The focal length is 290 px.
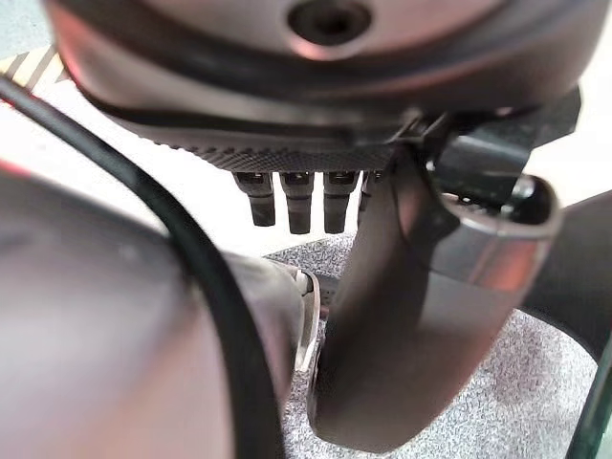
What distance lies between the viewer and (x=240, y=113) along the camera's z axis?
5.8 cm

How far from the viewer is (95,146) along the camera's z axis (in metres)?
0.063

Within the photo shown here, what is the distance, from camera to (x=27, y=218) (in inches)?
2.24

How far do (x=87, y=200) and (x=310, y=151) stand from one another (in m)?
0.054

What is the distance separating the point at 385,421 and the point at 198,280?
0.072m

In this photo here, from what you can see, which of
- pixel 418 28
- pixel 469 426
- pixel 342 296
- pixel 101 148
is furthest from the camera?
pixel 469 426

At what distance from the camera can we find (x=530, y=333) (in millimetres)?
563

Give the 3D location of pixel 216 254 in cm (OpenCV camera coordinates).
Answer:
(-2.6, 0.3, 7.1)

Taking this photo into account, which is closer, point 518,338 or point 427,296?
point 427,296

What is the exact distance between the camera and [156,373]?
63 mm

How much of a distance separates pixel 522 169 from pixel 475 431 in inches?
24.98

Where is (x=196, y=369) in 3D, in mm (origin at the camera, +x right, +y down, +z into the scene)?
(-30, 30, 69)

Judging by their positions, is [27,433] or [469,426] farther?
[469,426]

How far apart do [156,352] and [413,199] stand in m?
0.064

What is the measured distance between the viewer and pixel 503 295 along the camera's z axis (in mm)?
60

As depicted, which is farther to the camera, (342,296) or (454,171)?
(342,296)

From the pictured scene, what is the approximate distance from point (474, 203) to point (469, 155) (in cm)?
1.1

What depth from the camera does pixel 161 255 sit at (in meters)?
0.069

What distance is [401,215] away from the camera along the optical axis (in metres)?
0.062

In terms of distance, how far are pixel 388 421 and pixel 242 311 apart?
61mm

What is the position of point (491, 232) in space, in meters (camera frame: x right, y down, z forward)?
(0.032, -0.002, 0.054)

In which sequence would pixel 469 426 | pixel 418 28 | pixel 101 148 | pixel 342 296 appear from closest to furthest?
pixel 418 28 → pixel 101 148 → pixel 342 296 → pixel 469 426

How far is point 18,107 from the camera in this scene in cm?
6.9
